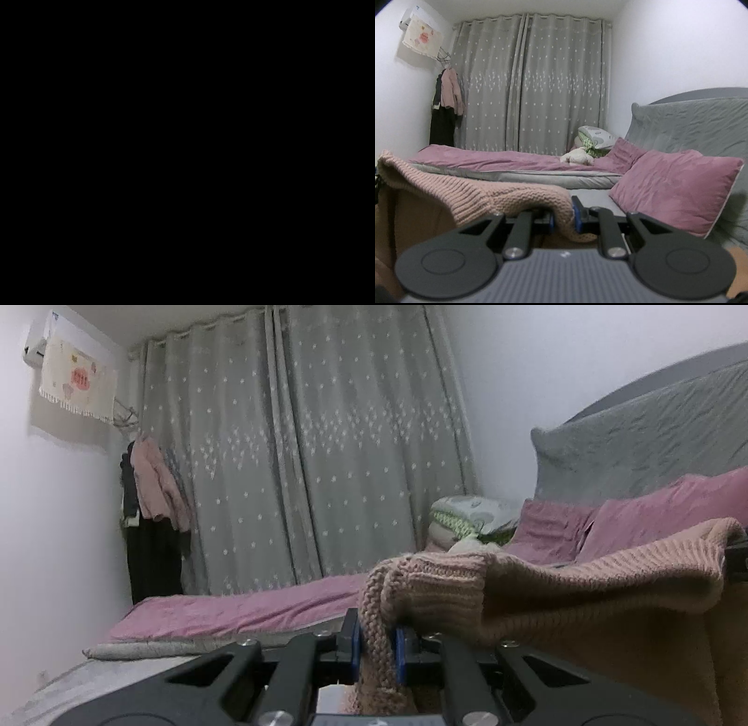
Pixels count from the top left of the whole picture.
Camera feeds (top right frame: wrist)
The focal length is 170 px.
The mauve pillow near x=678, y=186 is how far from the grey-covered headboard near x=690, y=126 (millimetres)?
506 millimetres

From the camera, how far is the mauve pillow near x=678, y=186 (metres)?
0.504 metres

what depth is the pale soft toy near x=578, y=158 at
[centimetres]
119.9 centimetres

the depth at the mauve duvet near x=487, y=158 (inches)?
45.9 inches

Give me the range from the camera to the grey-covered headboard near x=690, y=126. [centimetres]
77.9 centimetres

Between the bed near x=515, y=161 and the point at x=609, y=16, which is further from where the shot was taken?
the point at x=609, y=16

